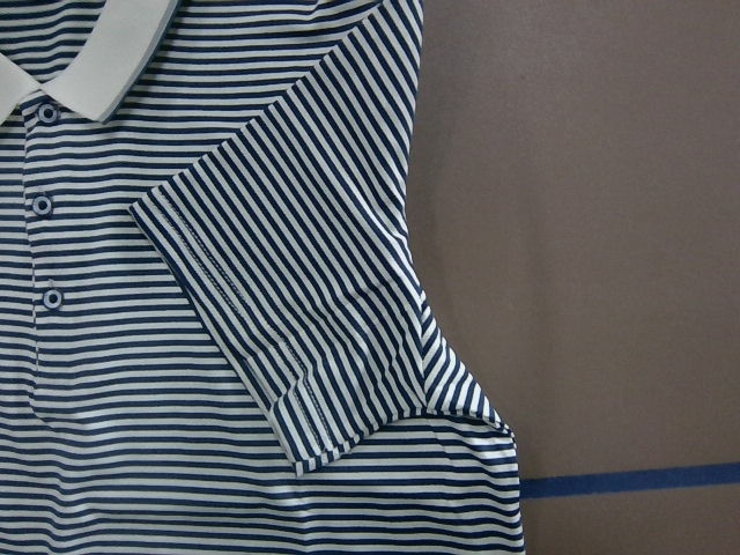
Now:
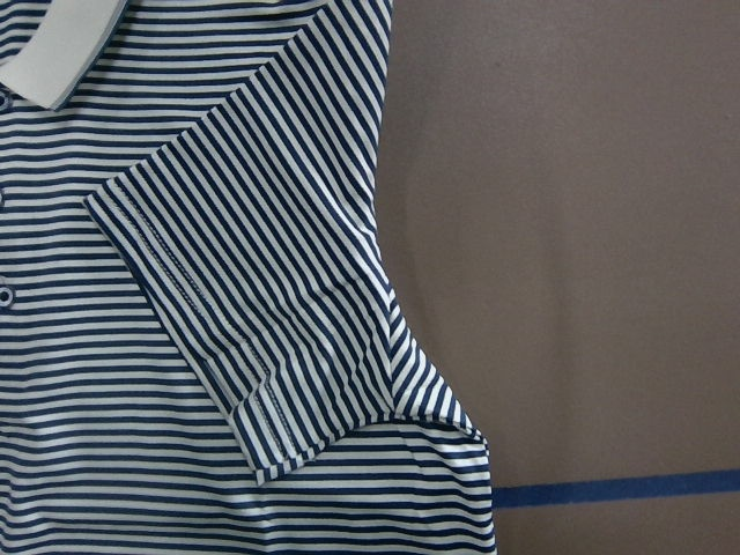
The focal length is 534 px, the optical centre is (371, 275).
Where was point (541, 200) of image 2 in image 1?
[564, 205]
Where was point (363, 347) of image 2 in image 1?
[396, 345]
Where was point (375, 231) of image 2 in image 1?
[406, 236]
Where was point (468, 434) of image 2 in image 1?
[497, 428]
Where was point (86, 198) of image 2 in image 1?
[131, 205]
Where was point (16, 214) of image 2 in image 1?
[65, 221]
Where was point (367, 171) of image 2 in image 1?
[399, 180]
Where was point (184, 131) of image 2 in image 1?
[224, 141]
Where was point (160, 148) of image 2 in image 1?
[201, 158]
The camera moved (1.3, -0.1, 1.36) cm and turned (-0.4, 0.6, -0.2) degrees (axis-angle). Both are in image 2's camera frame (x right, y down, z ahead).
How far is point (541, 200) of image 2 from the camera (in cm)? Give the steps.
In image 1: (564, 205)
Lens distortion: small
Corrected for the turn = (564, 205) rotated by (0.4, -0.6, 0.2) degrees = (558, 202)
Disparity in x = 558 - 541 = 17 px
Pixels from centre = 558 - 371 = 187 px
Depth = (focal length * move right - pixels from centre * move ahead) / disparity = (534 * 1.3 - 187 * 1.36) / 17 = (694.2 - 254.32) / 17 = 439.88 / 17 = 25.9 cm
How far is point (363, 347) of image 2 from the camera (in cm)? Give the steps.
In image 1: (396, 345)
Lens distortion: small
Corrected for the turn = (396, 345) rotated by (0.4, -0.6, 0.2) degrees = (390, 341)
Disparity in x = 390 - 363 = 27 px
Pixels from centre = 390 - 371 = 19 px
Depth = (focal length * move right - pixels from centre * move ahead) / disparity = (534 * 1.3 - 19 * 1.36) / 27 = (694.2 - 25.84) / 27 = 668.36 / 27 = 24.8 cm
